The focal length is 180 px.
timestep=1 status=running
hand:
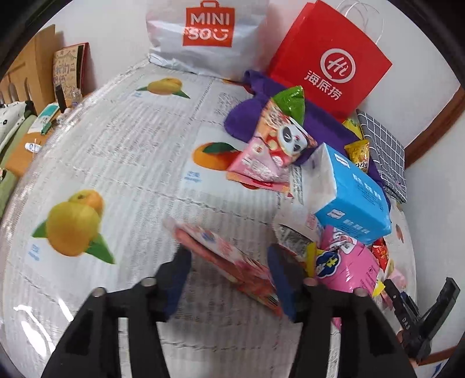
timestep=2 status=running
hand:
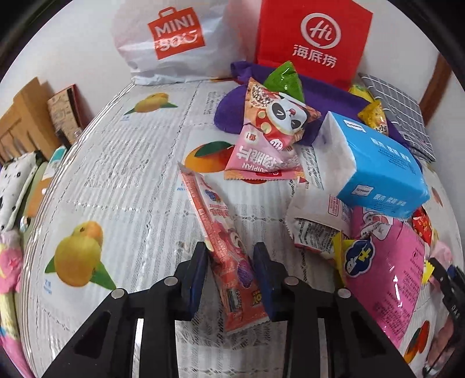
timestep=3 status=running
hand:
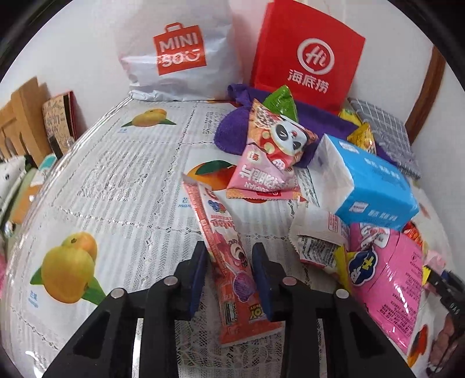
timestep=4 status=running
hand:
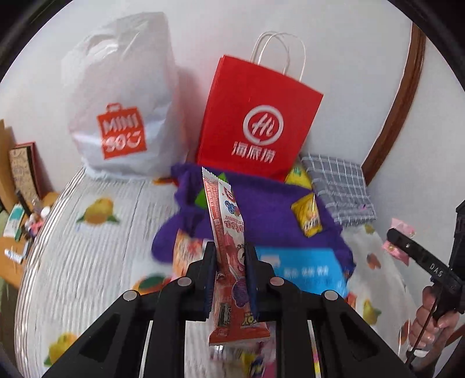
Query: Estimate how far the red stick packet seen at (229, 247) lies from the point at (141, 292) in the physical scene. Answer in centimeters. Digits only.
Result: 15.6
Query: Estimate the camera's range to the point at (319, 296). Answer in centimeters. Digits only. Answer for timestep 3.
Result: 6.4
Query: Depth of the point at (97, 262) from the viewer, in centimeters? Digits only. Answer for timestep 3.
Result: 10.1
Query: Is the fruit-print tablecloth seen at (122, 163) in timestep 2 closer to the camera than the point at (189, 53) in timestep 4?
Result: yes
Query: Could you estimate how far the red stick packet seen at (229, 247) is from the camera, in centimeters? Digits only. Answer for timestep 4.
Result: 11.1
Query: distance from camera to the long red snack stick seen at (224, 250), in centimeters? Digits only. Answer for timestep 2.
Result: 10.6
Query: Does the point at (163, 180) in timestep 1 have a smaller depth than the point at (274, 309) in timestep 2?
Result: no
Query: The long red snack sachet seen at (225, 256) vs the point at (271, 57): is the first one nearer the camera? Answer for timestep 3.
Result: yes
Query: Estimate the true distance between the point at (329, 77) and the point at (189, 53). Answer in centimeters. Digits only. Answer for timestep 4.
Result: 38.2
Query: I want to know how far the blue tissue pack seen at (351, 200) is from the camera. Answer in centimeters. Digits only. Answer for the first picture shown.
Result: 15.9
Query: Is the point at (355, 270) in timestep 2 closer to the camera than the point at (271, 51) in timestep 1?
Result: yes
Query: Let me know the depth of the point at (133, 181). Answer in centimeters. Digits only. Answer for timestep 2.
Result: 15.4
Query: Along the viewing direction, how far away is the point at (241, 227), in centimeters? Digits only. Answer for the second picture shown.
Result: 13.8
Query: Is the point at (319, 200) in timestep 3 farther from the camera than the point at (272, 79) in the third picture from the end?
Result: no
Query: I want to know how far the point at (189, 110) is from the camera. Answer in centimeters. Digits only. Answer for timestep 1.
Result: 21.7
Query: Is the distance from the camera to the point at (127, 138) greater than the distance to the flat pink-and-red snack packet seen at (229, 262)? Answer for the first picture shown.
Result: yes
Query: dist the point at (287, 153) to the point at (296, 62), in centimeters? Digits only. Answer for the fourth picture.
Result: 25.5
